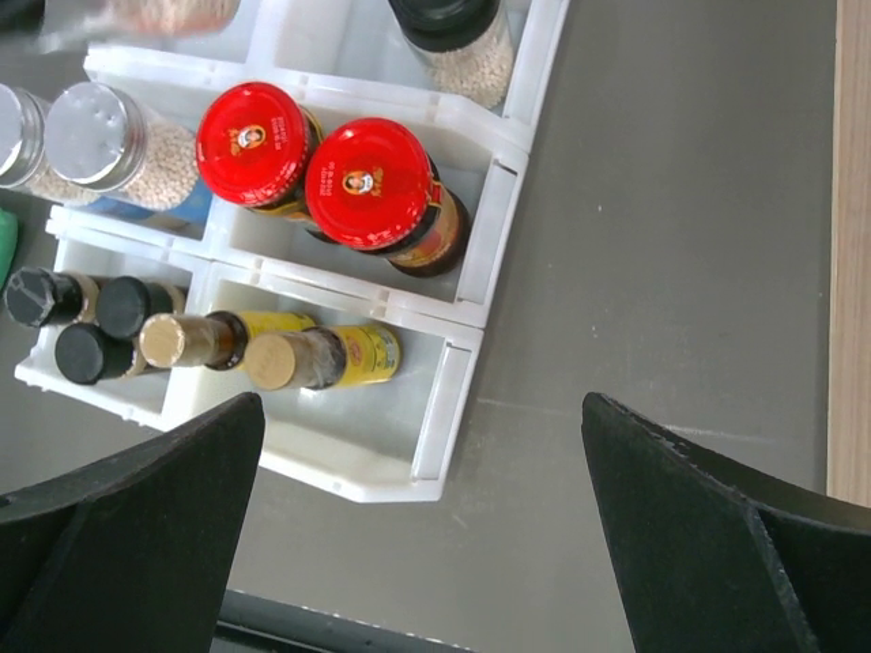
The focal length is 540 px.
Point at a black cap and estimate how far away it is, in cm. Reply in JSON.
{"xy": [89, 357], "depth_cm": 33.8}
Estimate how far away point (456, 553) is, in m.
0.390
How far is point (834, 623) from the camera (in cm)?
6.0
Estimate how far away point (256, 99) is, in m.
0.280
